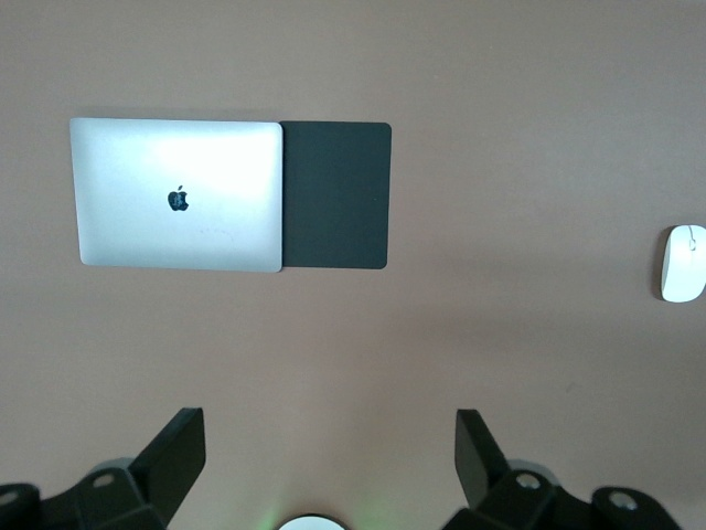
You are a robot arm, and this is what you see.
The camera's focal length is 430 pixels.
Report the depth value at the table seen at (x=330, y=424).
67.8cm.
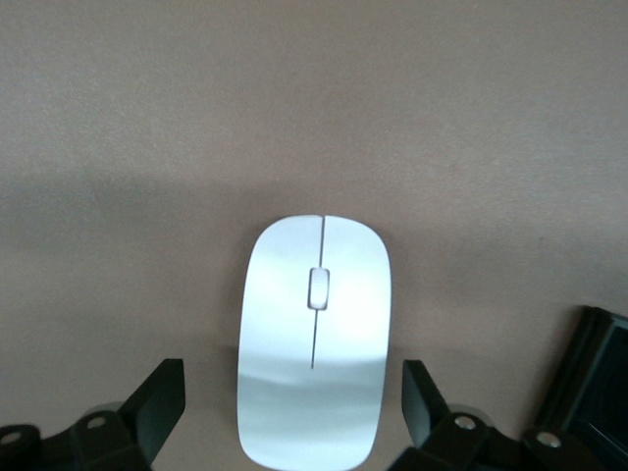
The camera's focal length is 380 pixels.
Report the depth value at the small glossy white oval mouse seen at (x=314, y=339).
13.6cm.
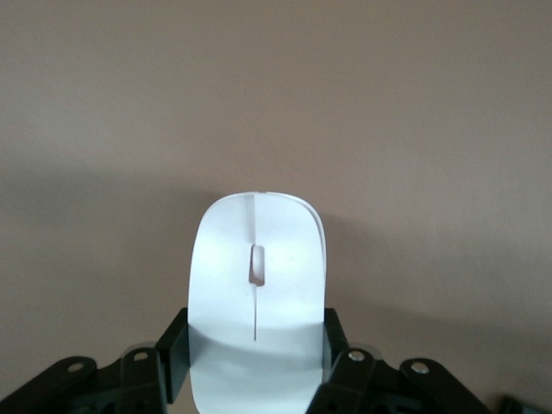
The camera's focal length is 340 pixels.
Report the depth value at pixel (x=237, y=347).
13.0cm.
